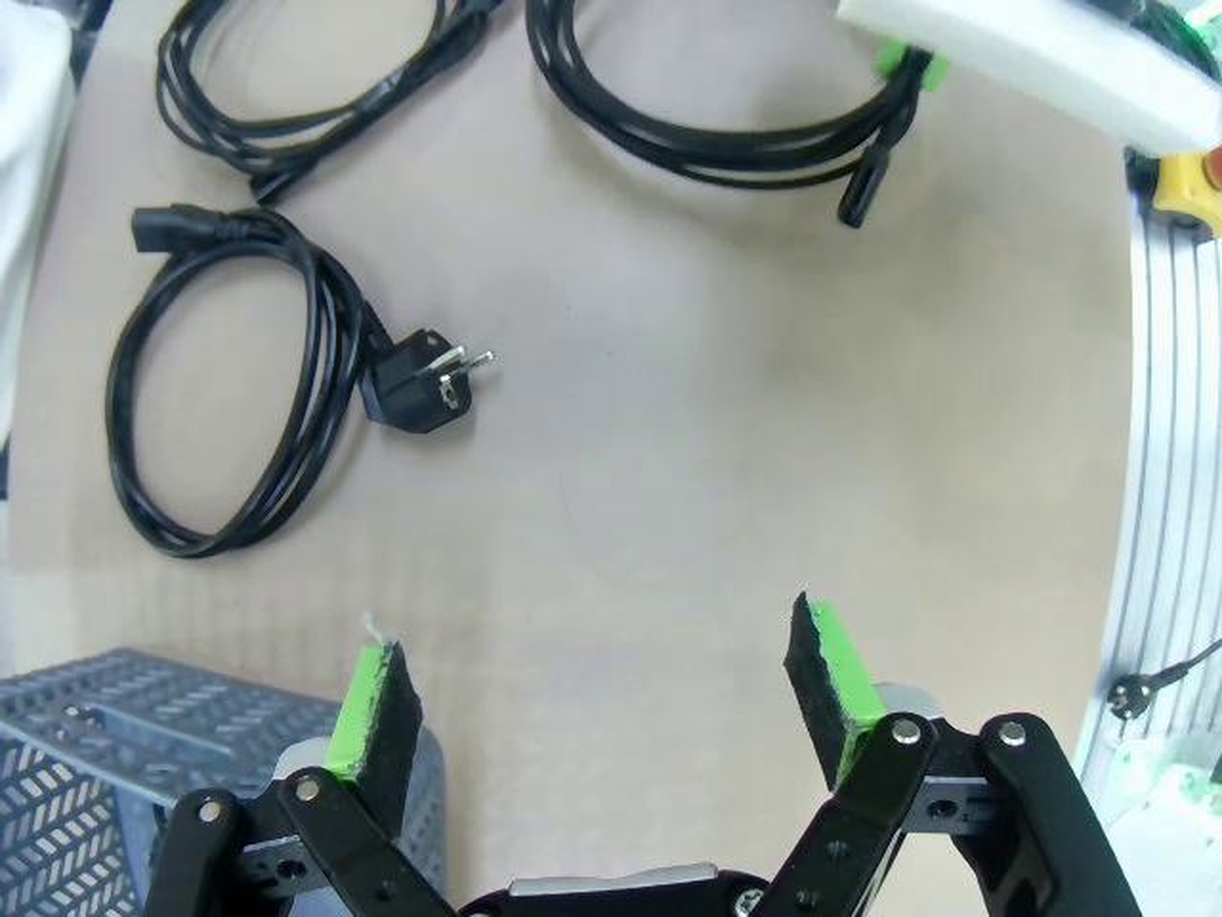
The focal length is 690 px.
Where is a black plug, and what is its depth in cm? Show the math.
Pixel: (413, 383)
Opposite edges: (405, 430), (439, 335)
Apparent size = √((439 - 405)² + (430 - 335)²) = 101 px
Real size ≈ 4.0 cm
Depth = focal length · real size / apparent size = 690 · 4.0 / 101 = 27.3 cm
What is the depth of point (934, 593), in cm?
27.6
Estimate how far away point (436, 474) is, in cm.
28.3
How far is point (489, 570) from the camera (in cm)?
28.3
